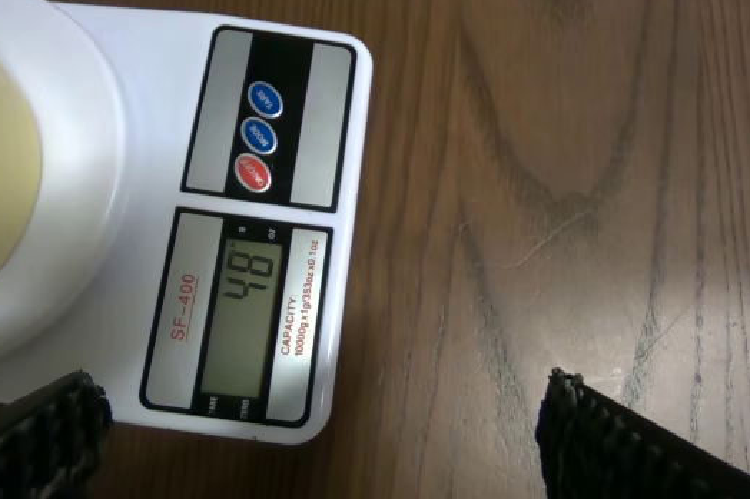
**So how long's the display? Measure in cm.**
5.2

